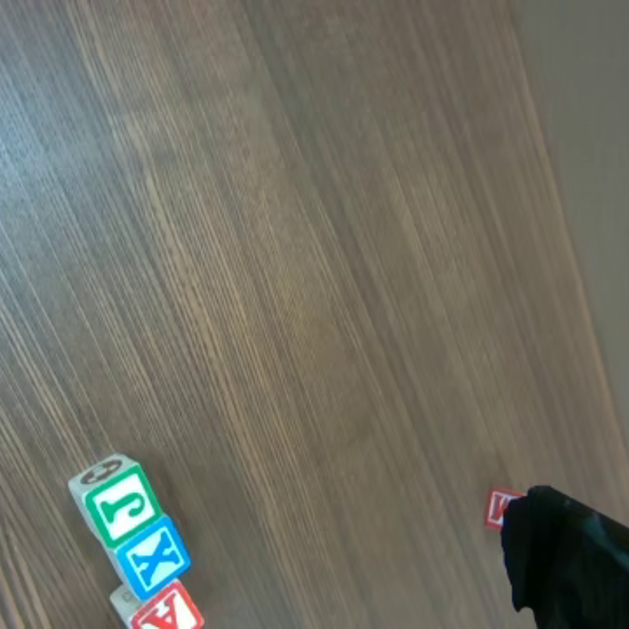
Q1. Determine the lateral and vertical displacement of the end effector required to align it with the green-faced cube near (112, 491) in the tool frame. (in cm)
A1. 6.1 cm left / 11.3 cm down

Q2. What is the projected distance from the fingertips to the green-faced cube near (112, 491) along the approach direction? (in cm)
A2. 12.5 cm

